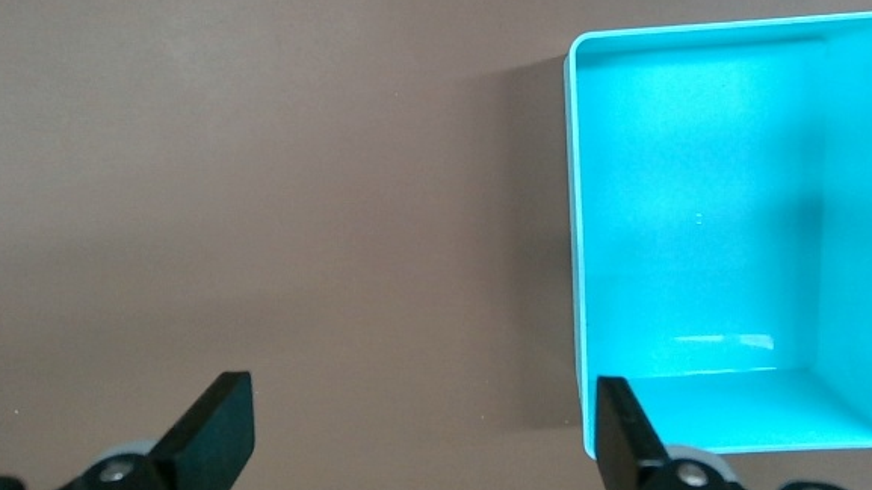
**Question:** What lateral offset separates the turquoise bin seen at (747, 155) from the gripper's fingertips?
**Answer:** 254 mm right

**Question:** What is the forward (approach-axis) distance from the jaw tips to the turquoise bin?
**Answer:** 339 mm

**Question:** In the wrist camera image, does the gripper need to move up or down to point straight at the turquoise bin?
**Answer:** up

